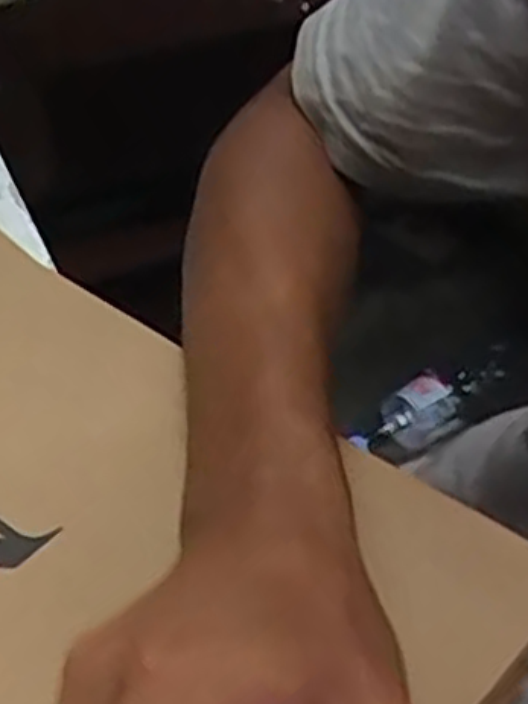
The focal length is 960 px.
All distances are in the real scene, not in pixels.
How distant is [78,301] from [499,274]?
114.4cm

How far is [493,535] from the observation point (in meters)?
0.35

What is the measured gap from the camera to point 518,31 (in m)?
0.36

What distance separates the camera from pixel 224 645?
0.709 feet

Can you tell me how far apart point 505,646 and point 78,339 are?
227 millimetres

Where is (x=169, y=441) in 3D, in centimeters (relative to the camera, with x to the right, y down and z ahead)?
(-3.9, 3.7, 38.8)

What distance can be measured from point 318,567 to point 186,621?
43 mm

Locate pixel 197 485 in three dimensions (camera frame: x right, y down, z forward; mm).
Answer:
(-22, 43, 307)

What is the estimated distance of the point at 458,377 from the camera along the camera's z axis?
1442mm

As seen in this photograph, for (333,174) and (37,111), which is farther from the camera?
(37,111)

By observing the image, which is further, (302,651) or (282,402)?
(282,402)

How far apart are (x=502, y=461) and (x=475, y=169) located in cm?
22.2

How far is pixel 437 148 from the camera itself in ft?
1.26

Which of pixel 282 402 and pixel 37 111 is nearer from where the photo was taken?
pixel 282 402

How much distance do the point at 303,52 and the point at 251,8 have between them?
1.572 feet

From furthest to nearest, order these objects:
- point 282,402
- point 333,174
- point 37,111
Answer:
point 37,111
point 333,174
point 282,402

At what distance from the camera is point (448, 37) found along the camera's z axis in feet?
1.18

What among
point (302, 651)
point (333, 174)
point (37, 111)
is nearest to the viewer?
point (302, 651)

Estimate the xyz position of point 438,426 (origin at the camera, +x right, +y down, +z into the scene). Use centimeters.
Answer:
(24.7, 10.8, 139.3)

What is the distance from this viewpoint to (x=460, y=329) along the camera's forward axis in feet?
4.88

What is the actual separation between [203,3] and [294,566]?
0.68 meters

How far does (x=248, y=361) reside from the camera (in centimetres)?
32.1

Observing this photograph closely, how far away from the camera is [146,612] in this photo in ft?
0.78
